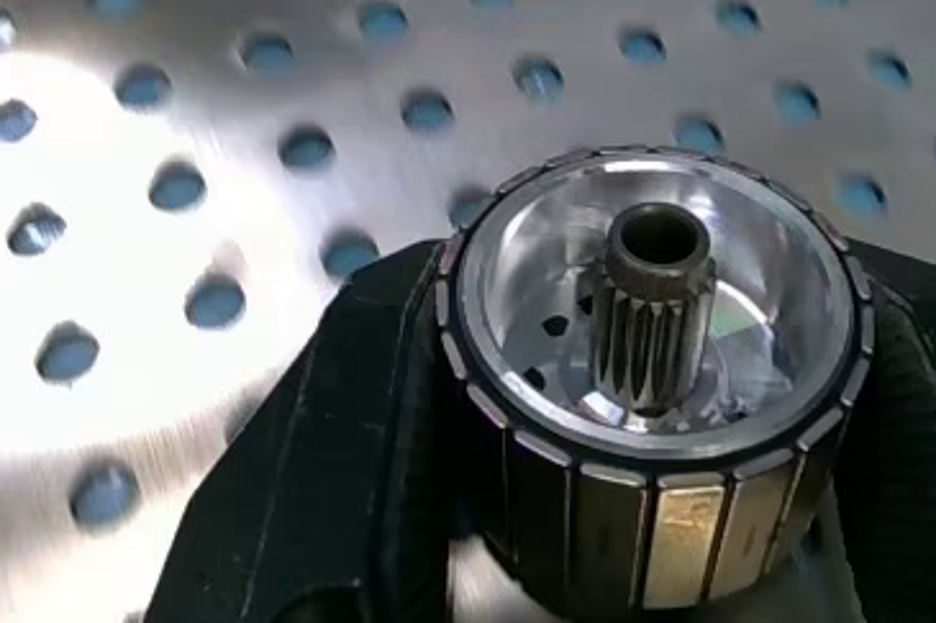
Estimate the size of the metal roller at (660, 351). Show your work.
Actual size ≈ 4.1 cm
Edge pixels: (625, 149), (703, 599)
Size in the image = √((703 - 625)² + (599 - 149)²) = 457 px
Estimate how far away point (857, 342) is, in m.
0.078
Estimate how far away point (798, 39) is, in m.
0.142
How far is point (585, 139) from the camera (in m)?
0.129
